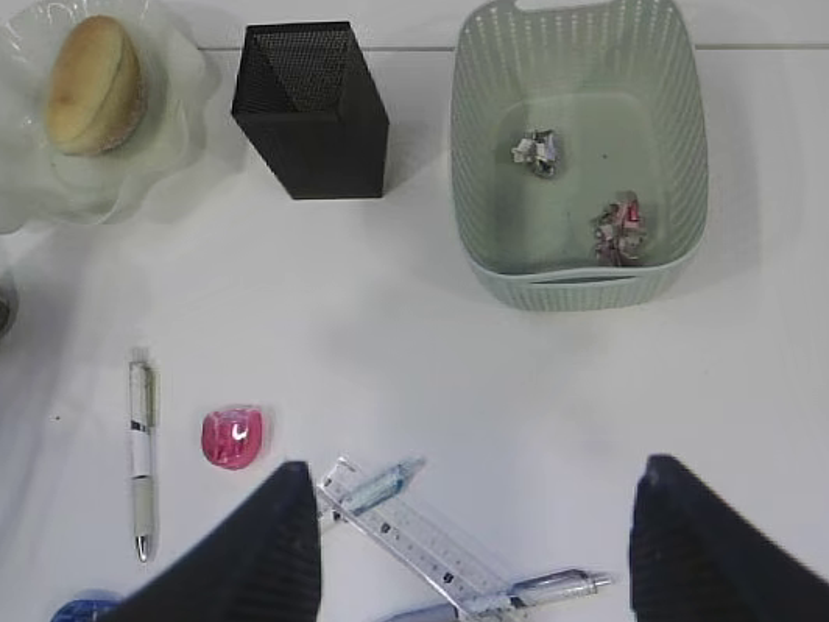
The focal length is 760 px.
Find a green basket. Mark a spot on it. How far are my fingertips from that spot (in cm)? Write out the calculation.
Where the fingertips would meet: at (469, 479), depth ≈ 12.1 cm
Green basket: at (603, 75), depth ≈ 56.9 cm
Ahead = object depth - fingertip depth = 56.9 - 12.1 = 44.8 cm
Right of the fingertips ≈ 9.6 cm
Down from the fingertips ≈ -20.6 cm
Total distance = √(ahead² + right² + down²) = √(44.8² + 9.6² + (-20.6)²) = 50.2 cm
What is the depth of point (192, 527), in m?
0.507
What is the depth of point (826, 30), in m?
0.576
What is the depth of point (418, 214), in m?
0.569
